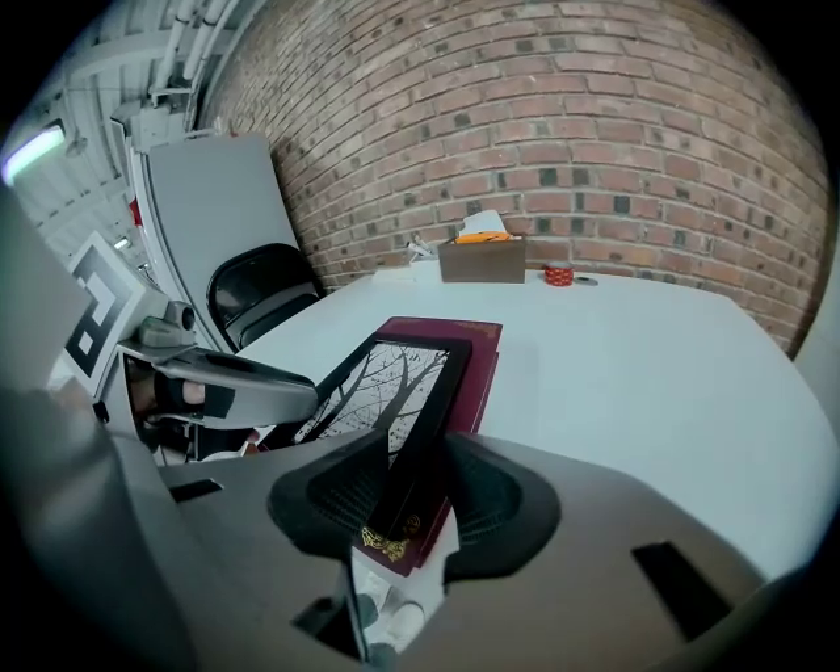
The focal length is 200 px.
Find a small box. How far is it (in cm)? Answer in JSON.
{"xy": [500, 260], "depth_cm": 39.9}
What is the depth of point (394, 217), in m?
0.585
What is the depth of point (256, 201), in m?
0.566
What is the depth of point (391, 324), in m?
0.258
